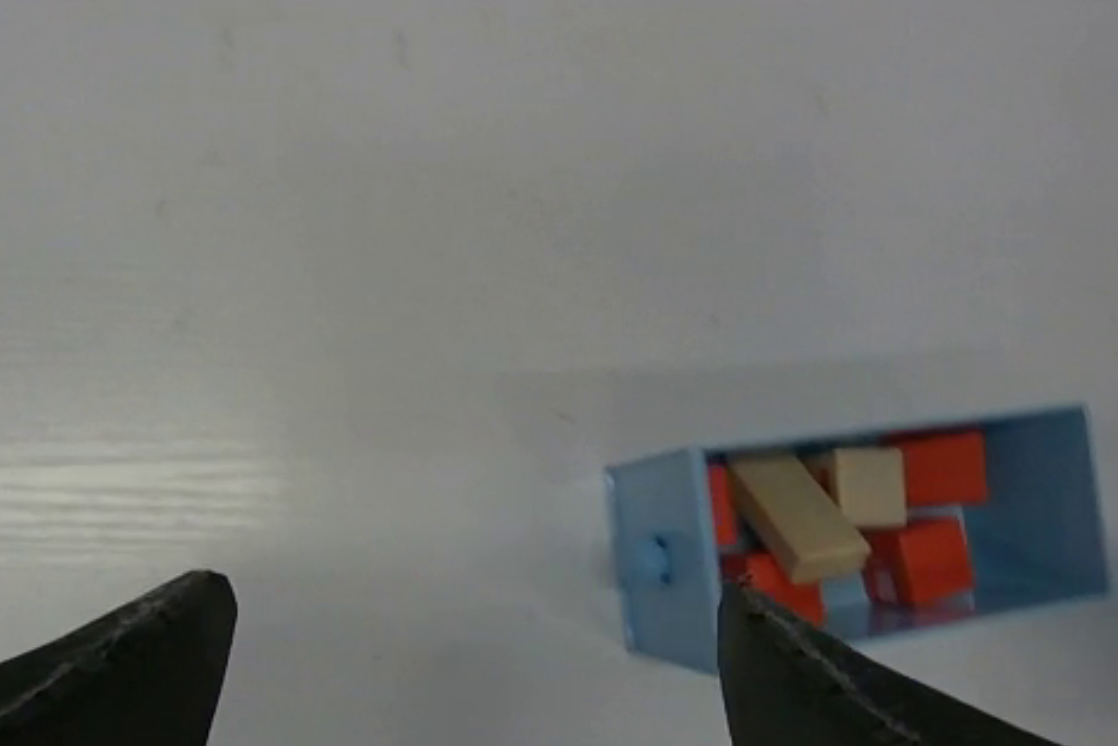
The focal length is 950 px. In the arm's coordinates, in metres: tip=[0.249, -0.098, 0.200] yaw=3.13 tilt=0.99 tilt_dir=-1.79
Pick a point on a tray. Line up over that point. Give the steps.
Tray: pixel (663, 560)
Where the gripper would land: (324, 581)
Gap right in the picture ~ 0.111 m
Gap up in the picture ~ 0.009 m
Picture right, in the arm's axes = (cos(yaw), sin(yaw)) = (cos(3.13), sin(3.13)) = (-1.000, 0.012)
Picture up, in the arm's axes = (-sin(yaw), cos(yaw)) = (-0.012, -1.000)
Move = gap right * picture right + gap up * picture up = 0.111 * (-1.000, 0.012) + 0.009 * (-0.012, -1.000) = (-0.111, -0.008) m
Target = tip + move = (0.249, -0.098) + (-0.111, -0.008) = (0.138, -0.106) m
Length of the move = sqrt((-0.111)**2 + (-0.008)**2) = 0.111 m
Lined up already (within 0.02 m)? 0.111 >= 0.02, so no
